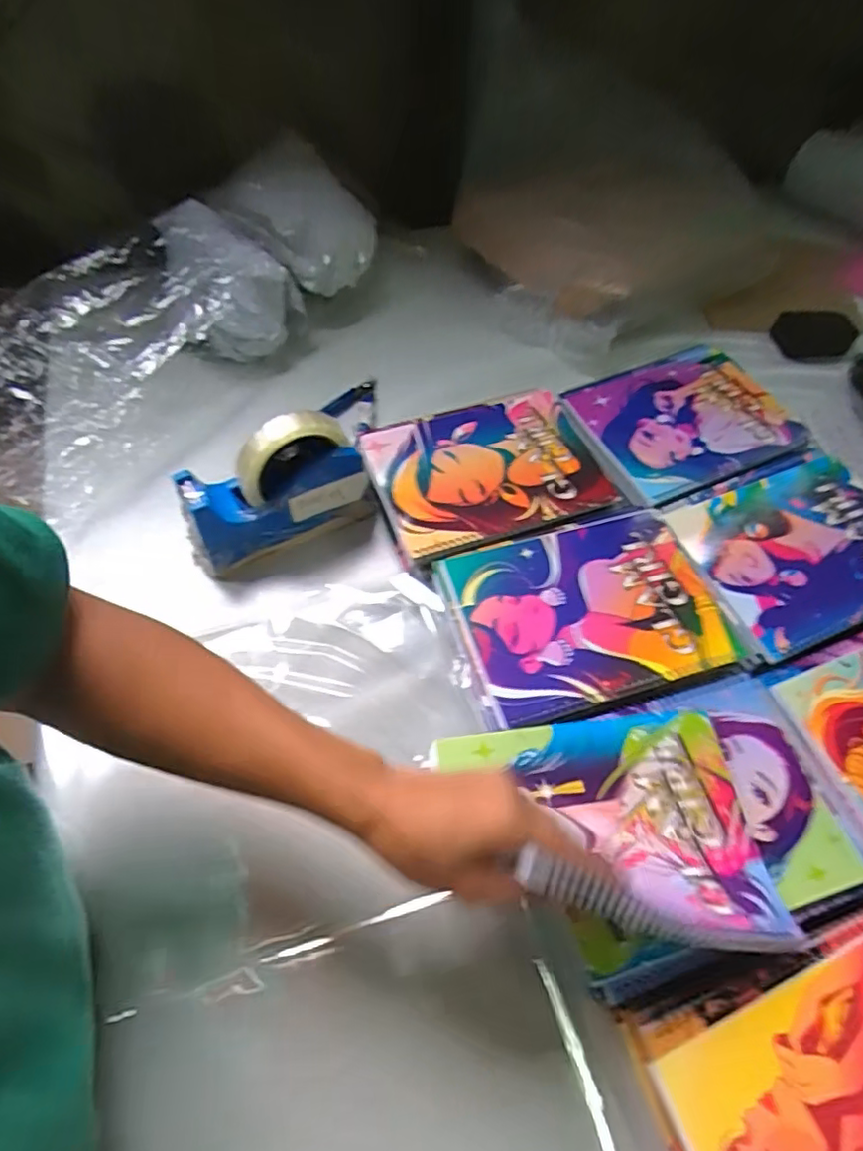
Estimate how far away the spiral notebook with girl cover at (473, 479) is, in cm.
55.4
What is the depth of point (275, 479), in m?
0.482
